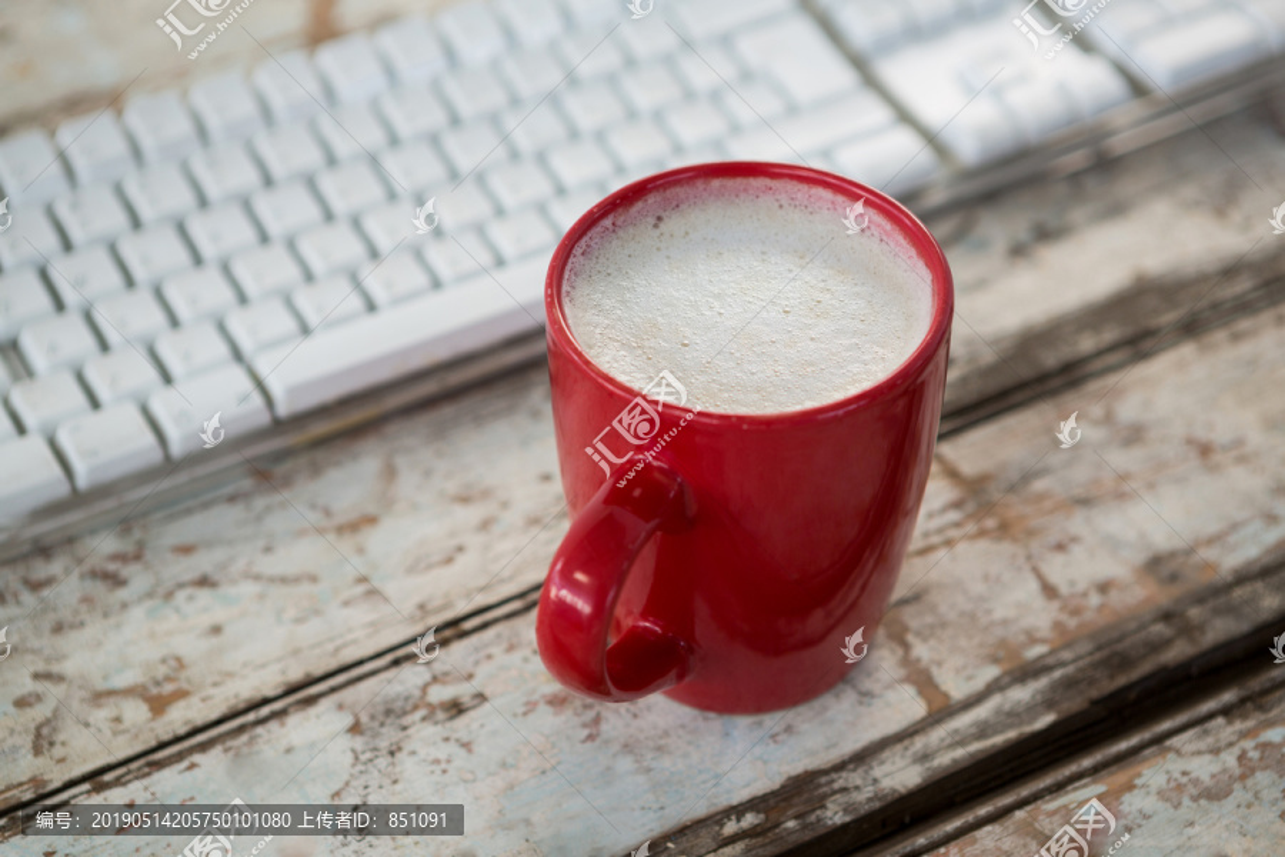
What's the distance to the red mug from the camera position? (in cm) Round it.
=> 37 cm
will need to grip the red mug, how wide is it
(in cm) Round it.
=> 8 cm
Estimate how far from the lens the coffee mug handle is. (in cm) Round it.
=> 35 cm
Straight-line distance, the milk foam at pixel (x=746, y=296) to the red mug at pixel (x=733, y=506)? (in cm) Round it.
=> 5 cm
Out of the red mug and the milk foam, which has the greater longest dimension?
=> The red mug
